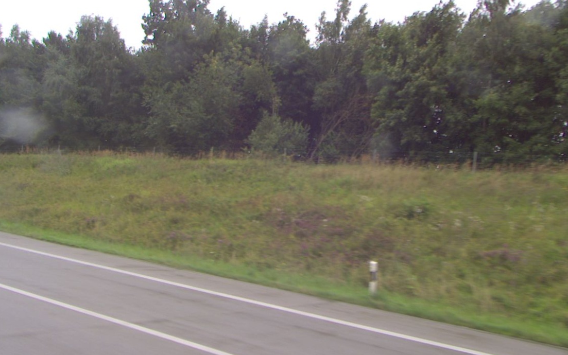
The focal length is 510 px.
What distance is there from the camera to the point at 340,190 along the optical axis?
935 inches

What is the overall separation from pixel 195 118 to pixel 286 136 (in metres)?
7.83

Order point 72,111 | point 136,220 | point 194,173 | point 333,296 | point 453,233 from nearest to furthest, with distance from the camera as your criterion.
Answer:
point 333,296 → point 453,233 → point 136,220 → point 194,173 → point 72,111

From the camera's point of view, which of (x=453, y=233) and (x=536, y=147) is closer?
(x=453, y=233)

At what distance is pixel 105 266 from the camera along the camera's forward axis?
42.6 ft

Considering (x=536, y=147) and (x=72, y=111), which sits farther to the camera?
(x=72, y=111)

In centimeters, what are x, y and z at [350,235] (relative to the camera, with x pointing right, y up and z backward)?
(254, -213, -1913)

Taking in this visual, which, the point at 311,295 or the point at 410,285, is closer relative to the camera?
the point at 311,295

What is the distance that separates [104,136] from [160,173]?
82.4 feet

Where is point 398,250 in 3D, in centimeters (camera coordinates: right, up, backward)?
(393, -238, -1712)

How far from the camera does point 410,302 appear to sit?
12217 millimetres

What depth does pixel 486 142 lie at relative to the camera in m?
33.2

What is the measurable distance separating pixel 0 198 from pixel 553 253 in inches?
1195

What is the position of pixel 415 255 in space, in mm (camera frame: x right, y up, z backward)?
(4347, -2482, -16586)

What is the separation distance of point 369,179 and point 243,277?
482 inches

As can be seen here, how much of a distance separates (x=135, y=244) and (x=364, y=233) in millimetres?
9743

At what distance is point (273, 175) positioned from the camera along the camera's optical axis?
27.3 meters

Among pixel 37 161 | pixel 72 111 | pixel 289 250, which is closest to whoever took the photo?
pixel 289 250

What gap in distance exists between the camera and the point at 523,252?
15.9 meters

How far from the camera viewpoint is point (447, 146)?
120 feet

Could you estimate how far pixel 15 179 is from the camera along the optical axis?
3464cm

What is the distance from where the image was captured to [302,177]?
26385 millimetres

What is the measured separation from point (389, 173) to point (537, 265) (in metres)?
10.9
